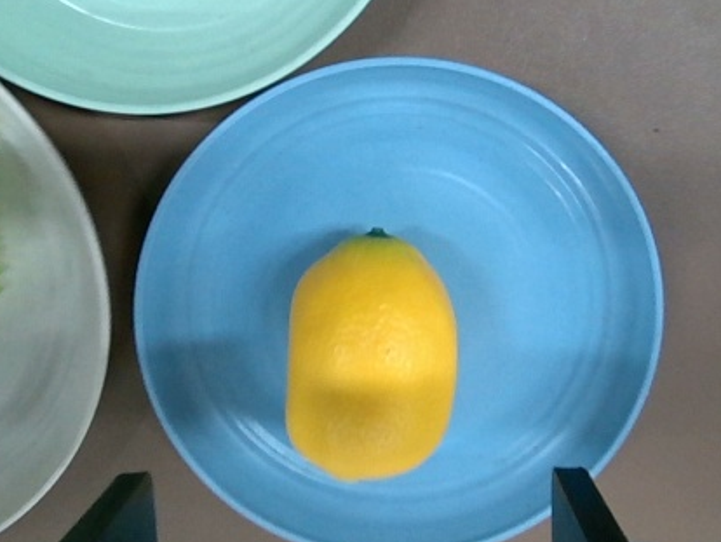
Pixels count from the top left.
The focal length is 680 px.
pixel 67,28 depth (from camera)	23.6 cm
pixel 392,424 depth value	22.2 cm
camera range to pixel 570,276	25.8 cm
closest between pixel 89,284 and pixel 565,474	pixel 565,474
